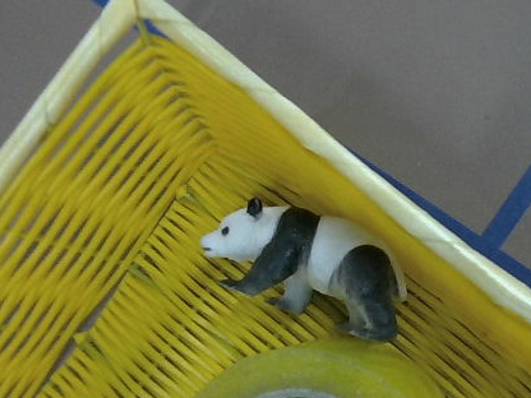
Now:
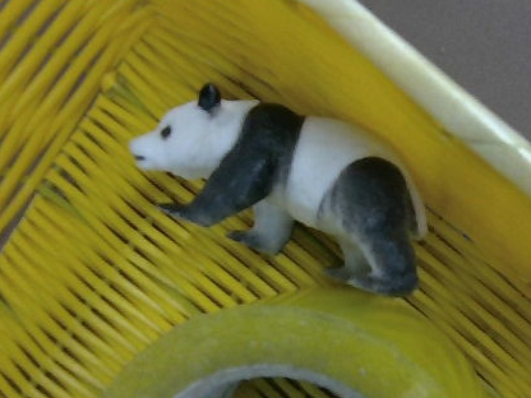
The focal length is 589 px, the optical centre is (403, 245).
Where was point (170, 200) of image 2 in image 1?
[226, 277]
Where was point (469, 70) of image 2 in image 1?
[438, 177]
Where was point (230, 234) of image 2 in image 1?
[267, 300]
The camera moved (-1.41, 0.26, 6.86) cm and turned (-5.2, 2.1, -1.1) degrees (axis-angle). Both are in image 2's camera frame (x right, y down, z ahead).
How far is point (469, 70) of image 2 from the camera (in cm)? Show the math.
Match in image 1: (438, 177)
Lens distortion: small
With the camera's turn undone = (438, 177) rotated by (5.2, -2.1, 1.1) degrees = (419, 123)
Parallax in y = 123 − 70 = 53 px
Pixels from centre = 123 − 245 = -122 px
Depth = (focal length × move down − pixels from centre × move ahead) / parallax = (589 × 0.26 − (-122) × 6.86) / 53 = (153.14 − (-836.92)) / 53 = 990.06 / 53 = 18.7 cm
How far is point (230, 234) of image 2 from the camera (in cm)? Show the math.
Match in image 1: (267, 300)
Lens distortion: small
With the camera's turn undone = (267, 300) rotated by (5.2, -2.1, 1.1) degrees = (244, 244)
Parallax in x = 244 − 230 = 14 px
Pixels from centre = 244 − 403 = -159 px
Depth = (focal length × move right − pixels from centre × move ahead) / parallax = (589 × (-1.41) − (-159) × 6.86) / 14 = (-830.49 − (-1090.74)) / 14 = 260.25 / 14 = 18.6 cm
